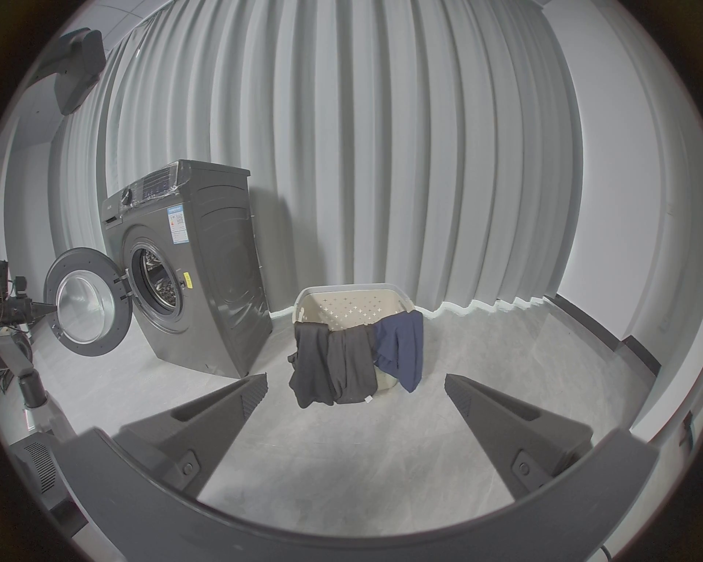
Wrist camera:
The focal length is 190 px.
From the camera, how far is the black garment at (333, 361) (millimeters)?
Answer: 506 mm.
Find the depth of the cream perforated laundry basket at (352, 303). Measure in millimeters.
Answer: 764 mm.
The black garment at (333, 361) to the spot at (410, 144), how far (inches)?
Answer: 39.4 in.
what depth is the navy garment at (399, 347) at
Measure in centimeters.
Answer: 50.8 cm.
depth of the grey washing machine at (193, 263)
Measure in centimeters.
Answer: 46.4 cm.
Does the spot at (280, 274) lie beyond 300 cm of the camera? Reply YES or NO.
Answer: NO.
